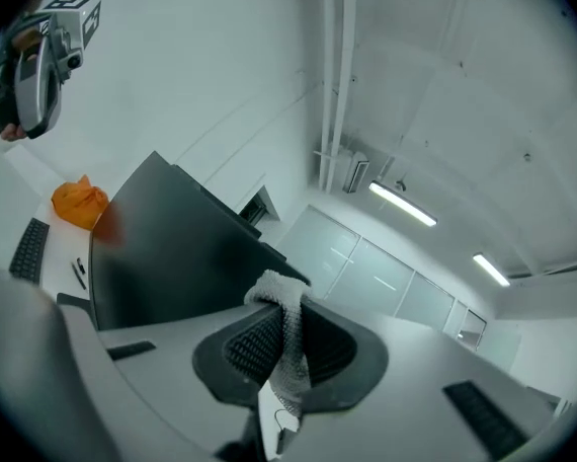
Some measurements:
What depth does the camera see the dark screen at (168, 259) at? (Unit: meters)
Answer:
About 0.143m
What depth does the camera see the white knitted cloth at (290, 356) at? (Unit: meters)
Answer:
About 0.093m
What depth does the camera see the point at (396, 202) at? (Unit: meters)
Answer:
About 1.984m
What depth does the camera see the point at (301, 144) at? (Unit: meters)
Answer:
About 2.025m
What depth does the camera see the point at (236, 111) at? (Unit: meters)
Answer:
About 0.989m
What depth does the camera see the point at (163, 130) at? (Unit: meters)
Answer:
About 0.668m
